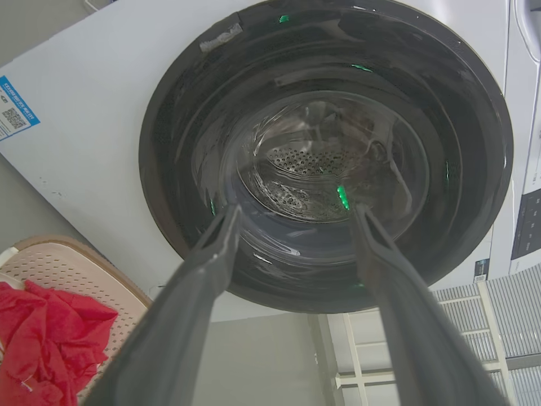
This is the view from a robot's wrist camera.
[INFO] far object the point at column 113, row 239 vs the point at column 90, row 186: The point at column 113, row 239
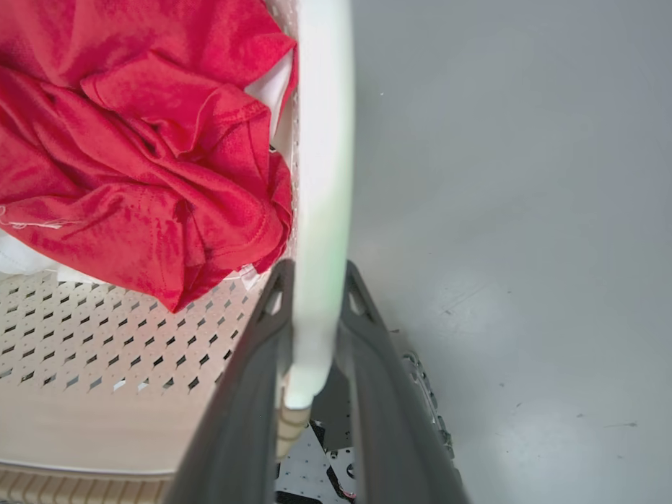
[INFO] far object the point at column 457, row 144 vs the point at column 167, row 16: The point at column 457, row 144
